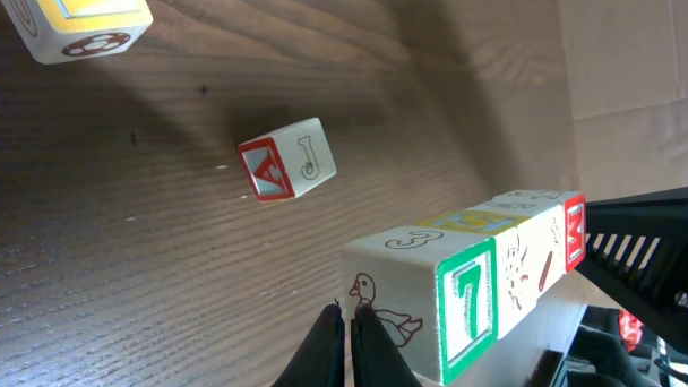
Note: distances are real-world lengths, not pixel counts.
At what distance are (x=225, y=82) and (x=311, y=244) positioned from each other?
9.7 centimetres

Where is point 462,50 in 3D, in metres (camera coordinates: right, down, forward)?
(0.123, -0.148, 0.378)

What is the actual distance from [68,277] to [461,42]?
0.381 meters

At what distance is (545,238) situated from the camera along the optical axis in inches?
4.95

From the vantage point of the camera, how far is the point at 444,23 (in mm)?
352

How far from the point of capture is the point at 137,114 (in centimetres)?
14.6

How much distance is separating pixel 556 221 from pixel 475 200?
0.843 ft

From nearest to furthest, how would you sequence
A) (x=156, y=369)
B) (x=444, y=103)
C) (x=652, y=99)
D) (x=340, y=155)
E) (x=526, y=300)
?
(x=526, y=300)
(x=156, y=369)
(x=340, y=155)
(x=444, y=103)
(x=652, y=99)

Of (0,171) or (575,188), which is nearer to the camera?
(0,171)

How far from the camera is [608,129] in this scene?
0.748 m

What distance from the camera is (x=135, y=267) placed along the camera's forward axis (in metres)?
0.142

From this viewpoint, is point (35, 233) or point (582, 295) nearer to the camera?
point (35, 233)

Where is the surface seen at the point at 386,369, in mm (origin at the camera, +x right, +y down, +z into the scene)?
(7, 30, 62)

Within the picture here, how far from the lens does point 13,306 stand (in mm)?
116

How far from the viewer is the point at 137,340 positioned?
14.1 centimetres

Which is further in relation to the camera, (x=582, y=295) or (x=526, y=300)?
(x=582, y=295)

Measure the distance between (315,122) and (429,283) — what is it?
0.367ft

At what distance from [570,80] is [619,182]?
0.237 m

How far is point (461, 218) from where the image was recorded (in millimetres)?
121

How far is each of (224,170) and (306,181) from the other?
3.9 cm

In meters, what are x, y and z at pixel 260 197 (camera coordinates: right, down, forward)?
(-0.041, 0.002, 0.182)

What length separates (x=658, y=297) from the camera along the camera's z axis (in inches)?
6.10

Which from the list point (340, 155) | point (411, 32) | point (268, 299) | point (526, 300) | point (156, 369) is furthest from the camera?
point (411, 32)
